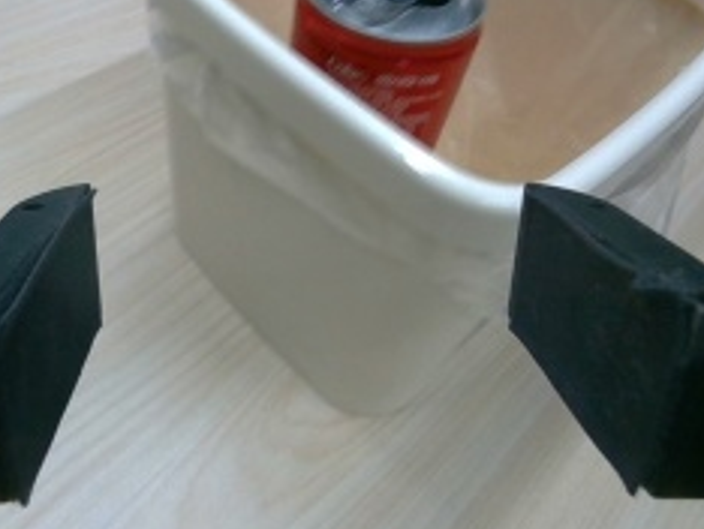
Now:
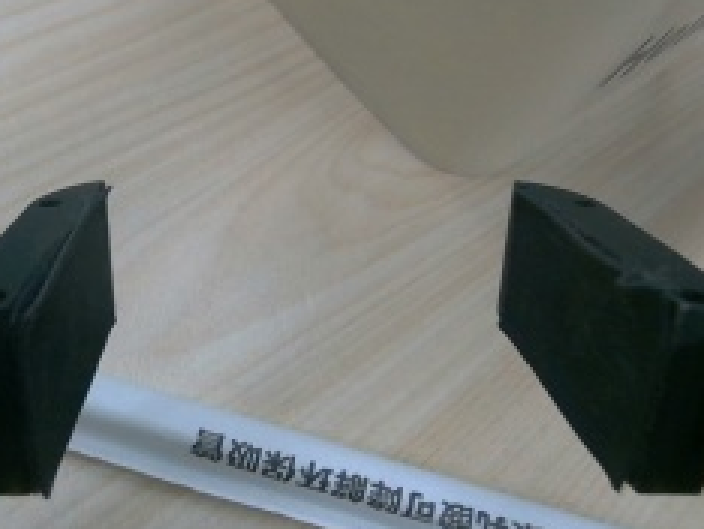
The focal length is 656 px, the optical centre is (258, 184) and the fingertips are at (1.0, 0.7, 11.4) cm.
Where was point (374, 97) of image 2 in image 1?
[292, 359]
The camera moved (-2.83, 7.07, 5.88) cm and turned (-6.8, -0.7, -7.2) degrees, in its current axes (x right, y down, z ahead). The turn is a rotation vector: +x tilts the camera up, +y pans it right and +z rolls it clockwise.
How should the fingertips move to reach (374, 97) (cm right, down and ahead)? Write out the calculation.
Same point in image 1: (292, 359)
Lens distortion: small
Without the rotation = (292, 359) rotated by (6.8, 0.7, 7.2) degrees = (282, 281)
Shift in y = 281 - 97 = 184 px
Pixels from centre = 281 - 184 = 97 px
Depth = (focal length * move down - pixels from centre * move ahead) / shift = (656 * 7.07 - 97 * 5.88) / 184 = (4637.92 - 570.36) / 184 = 4067.56 / 184 = 22.1 cm
Right of the camera = (x - centre x) * depth / focal length = (374 - 258) * 22.1 / 656 = 3.9 cm
Down from the camera = (y - centre y) * depth / focal length = (97 - 184) * 22.1 / 656 = -2.9 cm
From the fingertips = (right, down, depth) - fingertips = (3.9, -2.9, 22.1) - (1.0, 0.7, 11.4) = (2.9, -3.6, 10.7) cm
Between the fingers? no
